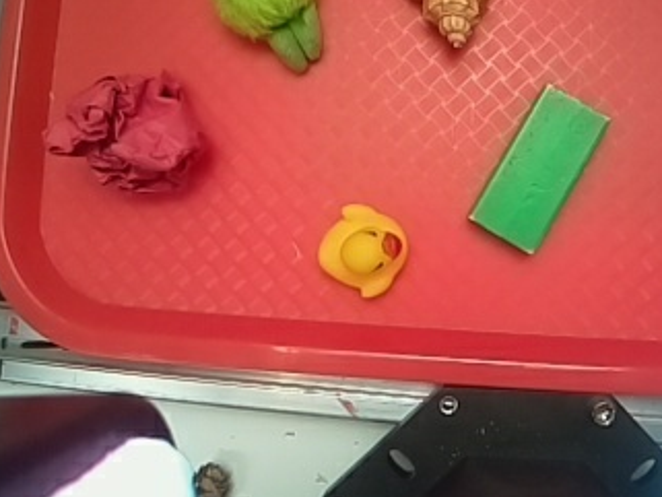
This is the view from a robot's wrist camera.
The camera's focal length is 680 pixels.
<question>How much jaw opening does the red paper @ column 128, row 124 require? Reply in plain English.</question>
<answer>Measured across, the red paper @ column 128, row 124 comes to 4.7 cm.</answer>
